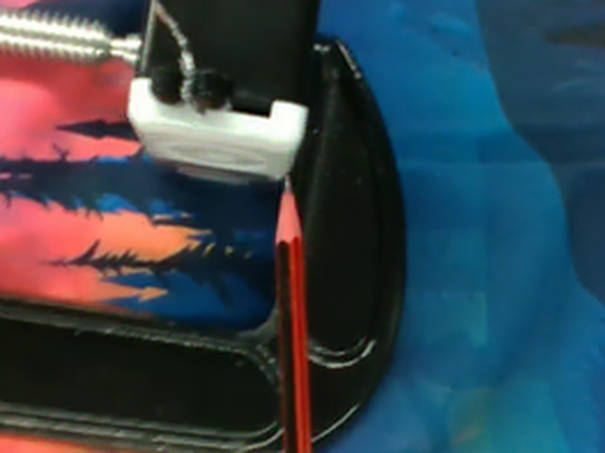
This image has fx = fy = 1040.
Operator: between the surface at [231, 26] and the surface at [63, 254] which is further from camera
Tell me briefly.
Robot: The more distant is the surface at [63, 254].
Operator: What's the camera depth reading for the surface at [263, 281] (centimetres)? Tell me briefly.
Robot: 34.5 centimetres.
Operator: Depth of the surface at [564, 440] from the viewer (centimetres)? Tell me briefly.
Robot: 34.5 centimetres, roughly.
Operator: 20 centimetres — is the surface at [339, 364] closer than that to the camera?
Robot: no
Operator: Q: distance between the surface at [564, 440] and the surface at [387, 155] (centimetres)? Tell me briefly.
Robot: Somewhere around 11.3 centimetres.
